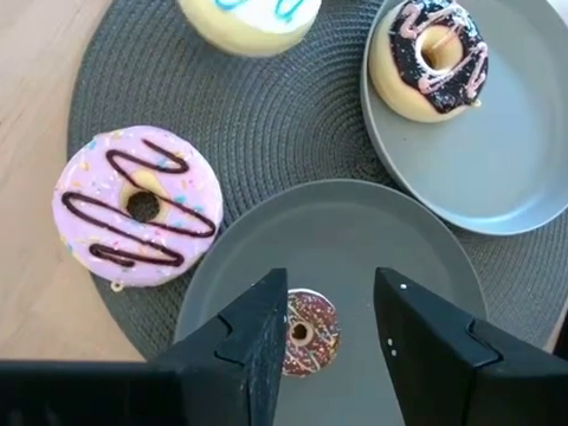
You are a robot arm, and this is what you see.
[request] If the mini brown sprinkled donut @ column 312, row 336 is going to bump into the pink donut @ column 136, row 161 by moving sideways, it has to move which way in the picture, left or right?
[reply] Left
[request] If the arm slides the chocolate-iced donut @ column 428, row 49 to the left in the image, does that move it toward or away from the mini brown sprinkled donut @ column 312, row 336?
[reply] Toward
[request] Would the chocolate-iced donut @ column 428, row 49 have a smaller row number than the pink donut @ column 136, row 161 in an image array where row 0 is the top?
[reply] Yes
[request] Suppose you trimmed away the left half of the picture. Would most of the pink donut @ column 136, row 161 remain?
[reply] No
